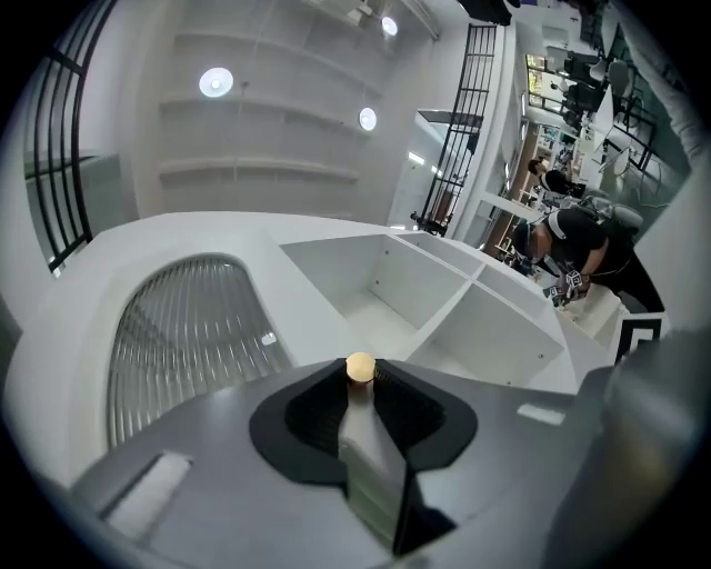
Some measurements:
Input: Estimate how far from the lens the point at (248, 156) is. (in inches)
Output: The camera is 102.6 in from the point at (248, 156).
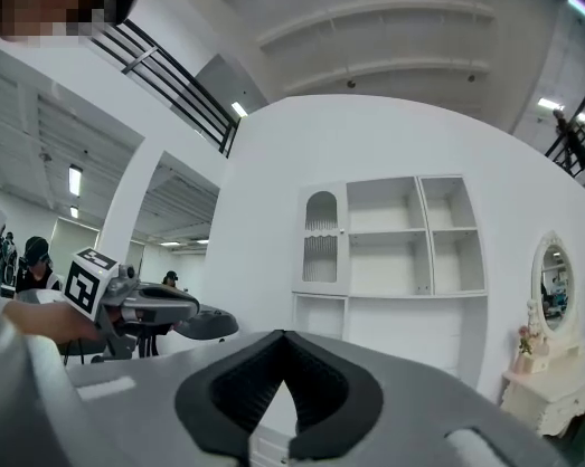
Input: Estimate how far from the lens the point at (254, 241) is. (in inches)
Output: The camera is 53.2 in from the point at (254, 241).
